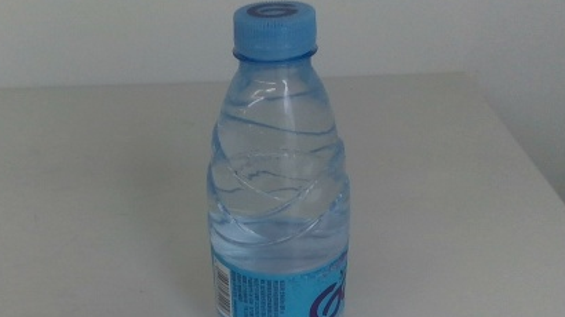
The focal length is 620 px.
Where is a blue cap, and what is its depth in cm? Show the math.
Position in the image: (274, 24)
Edges: (235, 33), (315, 29)
Span in the image = sqrt((315 - 235)**2 + (33 - 29)**2) = 80 px
Real span ~ 2.9 cm
Distance = focal length * real span / span in the image = 620 * 2.9 / 80 = 22.5 cm
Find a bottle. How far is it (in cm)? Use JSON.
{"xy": [277, 182], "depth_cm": 25.0}
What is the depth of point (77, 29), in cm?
58.6
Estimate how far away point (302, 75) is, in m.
0.23
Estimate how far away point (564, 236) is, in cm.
38.2
